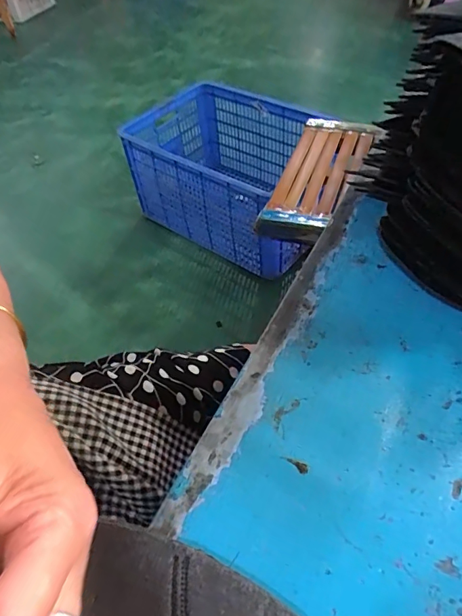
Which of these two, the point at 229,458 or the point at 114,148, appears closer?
the point at 229,458

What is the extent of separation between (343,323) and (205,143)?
1424mm

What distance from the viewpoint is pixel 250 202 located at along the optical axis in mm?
1108

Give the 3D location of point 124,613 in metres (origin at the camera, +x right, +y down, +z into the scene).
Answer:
(-0.045, 0.131, 0.192)

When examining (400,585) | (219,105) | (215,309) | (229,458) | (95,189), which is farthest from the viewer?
(95,189)

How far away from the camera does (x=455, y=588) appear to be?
195 mm

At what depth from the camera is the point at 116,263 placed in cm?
136.0

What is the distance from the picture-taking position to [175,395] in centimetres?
50.7

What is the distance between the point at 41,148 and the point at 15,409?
1910 millimetres

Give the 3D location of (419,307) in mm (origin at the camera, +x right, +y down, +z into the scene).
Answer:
(122, 0, 291)

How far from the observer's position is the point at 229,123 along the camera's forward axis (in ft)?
4.844

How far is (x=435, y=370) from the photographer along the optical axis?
0.262 meters

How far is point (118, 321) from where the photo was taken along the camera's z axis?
49.90 inches

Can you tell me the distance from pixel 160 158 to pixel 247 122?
0.359m

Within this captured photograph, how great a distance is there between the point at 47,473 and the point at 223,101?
4.742ft

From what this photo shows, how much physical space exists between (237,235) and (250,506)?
1107 millimetres

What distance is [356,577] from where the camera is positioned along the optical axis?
20.1 centimetres

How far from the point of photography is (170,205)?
1357mm

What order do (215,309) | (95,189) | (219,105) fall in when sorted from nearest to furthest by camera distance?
(215,309) → (219,105) → (95,189)

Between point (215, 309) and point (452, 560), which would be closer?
point (452, 560)

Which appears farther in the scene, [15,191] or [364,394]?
[15,191]

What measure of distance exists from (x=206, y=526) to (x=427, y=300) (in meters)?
0.195

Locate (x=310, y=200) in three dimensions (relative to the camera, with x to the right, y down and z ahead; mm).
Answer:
(188, -254, 1061)
